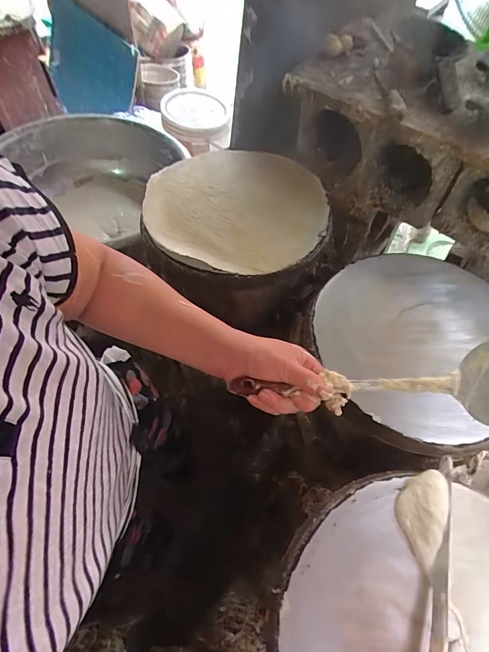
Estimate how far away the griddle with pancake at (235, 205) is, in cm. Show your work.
Endpoints: (140, 213), (330, 213)
Real span ≈ 38.0 cm
Span in the image = 330 - 140 = 190 px
Focal length ≈ 360 px
Distance from the camera = focal length × real span / span in the image = 360 × 38.0 / 190 = 72.0 cm
